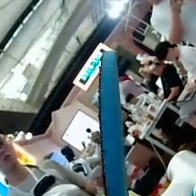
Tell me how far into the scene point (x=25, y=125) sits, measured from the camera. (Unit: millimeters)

About 7542 millimeters.

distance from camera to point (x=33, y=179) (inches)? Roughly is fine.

About 38 inches.

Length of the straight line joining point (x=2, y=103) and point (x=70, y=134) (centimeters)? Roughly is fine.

About 252 centimeters.

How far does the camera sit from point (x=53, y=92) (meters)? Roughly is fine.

About 7.70 meters.

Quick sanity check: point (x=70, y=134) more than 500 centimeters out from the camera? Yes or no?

Yes.

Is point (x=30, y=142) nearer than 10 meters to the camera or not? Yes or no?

Yes.

